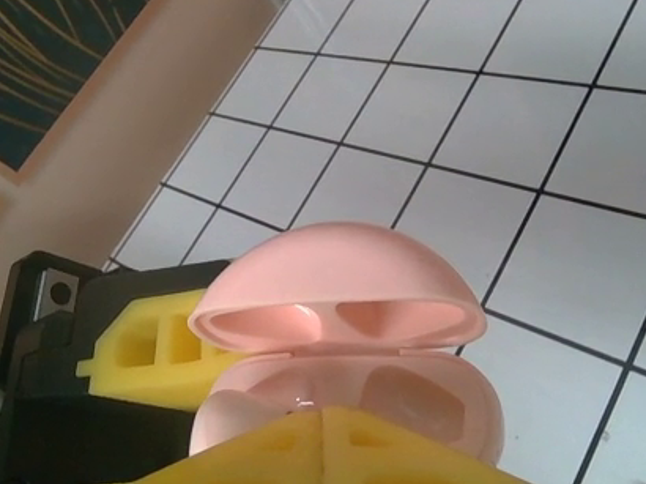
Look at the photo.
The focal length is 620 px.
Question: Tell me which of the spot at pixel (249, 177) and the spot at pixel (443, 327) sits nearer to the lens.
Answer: Going with the spot at pixel (443, 327).

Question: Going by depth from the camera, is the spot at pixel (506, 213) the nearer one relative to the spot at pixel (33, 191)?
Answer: yes

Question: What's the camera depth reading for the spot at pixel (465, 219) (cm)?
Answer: Roughly 48.3 cm from the viewpoint.

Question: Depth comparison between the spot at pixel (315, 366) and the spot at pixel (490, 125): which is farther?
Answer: I'd go with the spot at pixel (490, 125).

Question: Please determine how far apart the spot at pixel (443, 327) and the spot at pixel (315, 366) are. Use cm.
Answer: Roughly 2.1 cm in a straight line.

